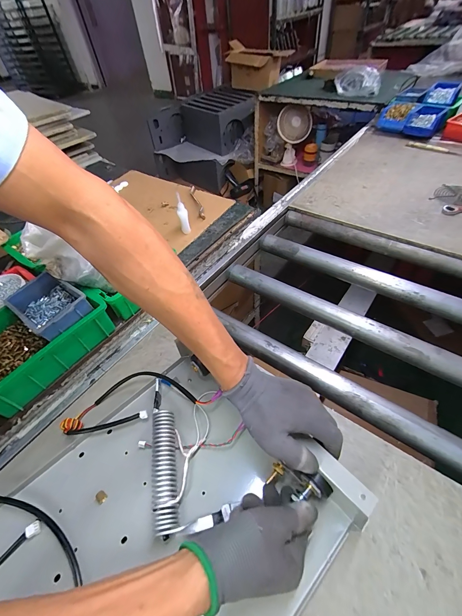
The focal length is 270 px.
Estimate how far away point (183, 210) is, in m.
0.698
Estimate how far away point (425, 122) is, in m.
0.991
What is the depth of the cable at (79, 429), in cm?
44.2
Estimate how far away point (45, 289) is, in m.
0.481
